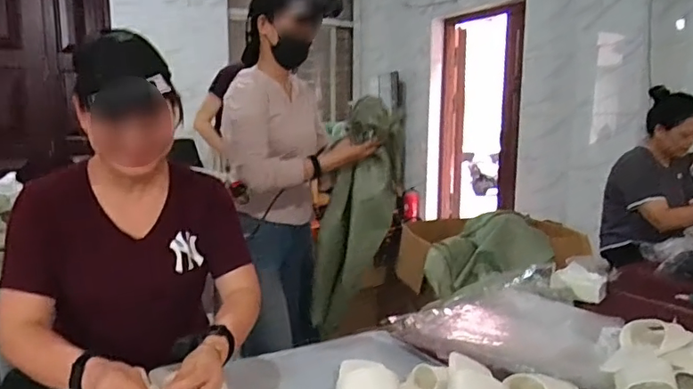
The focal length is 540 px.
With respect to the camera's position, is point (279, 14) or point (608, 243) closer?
point (279, 14)

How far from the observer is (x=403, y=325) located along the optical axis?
4.342 feet

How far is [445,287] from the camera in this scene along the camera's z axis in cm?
209.8

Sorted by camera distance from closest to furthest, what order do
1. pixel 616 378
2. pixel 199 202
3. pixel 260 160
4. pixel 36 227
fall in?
pixel 616 378, pixel 36 227, pixel 199 202, pixel 260 160

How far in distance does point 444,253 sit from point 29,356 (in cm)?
150.8

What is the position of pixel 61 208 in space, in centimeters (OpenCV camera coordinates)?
(-53.6, 2.7, 103.7)

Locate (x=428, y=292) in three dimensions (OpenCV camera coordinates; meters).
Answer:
(0.334, 0.397, 2.190)

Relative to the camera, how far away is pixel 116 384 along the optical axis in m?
0.776

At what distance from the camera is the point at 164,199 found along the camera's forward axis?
1.112 meters

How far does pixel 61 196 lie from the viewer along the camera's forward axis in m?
1.040

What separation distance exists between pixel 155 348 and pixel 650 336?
0.980m

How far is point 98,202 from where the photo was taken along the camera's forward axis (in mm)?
1062

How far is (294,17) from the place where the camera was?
158.2 cm

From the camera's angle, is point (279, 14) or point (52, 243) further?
point (279, 14)

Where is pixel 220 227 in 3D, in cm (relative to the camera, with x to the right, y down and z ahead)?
(-26.3, 6.9, 114.0)

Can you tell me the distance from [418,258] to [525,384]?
126.0 cm

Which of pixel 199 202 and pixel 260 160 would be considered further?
pixel 260 160

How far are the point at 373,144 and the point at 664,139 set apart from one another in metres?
1.714

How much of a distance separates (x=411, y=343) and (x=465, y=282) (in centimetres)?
104.4

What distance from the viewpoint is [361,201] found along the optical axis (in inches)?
63.84

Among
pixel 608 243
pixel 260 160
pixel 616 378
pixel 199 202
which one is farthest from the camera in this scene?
pixel 608 243

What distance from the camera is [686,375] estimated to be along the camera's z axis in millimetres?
960

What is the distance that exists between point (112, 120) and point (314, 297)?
0.876 metres
